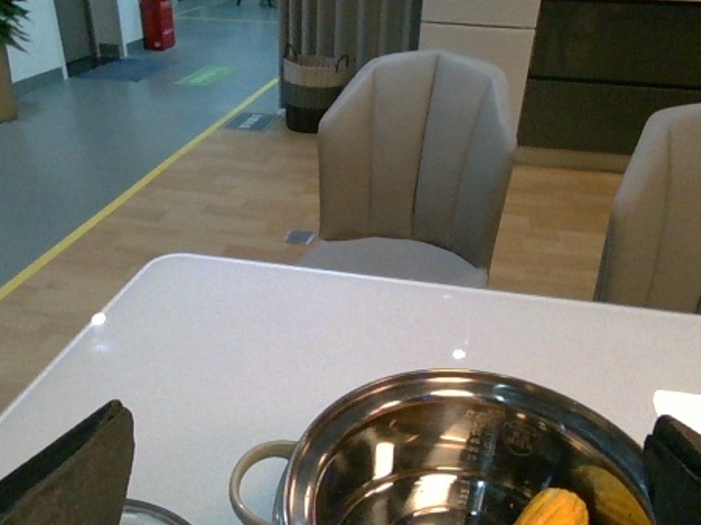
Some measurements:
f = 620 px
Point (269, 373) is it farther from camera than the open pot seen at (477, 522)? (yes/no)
yes
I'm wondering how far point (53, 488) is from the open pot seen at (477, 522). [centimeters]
around 42.8 centimeters
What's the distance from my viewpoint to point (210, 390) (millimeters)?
around 647 millimeters
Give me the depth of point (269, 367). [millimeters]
around 687 millimeters
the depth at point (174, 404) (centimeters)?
around 62.4 centimeters
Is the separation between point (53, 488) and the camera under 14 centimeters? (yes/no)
yes
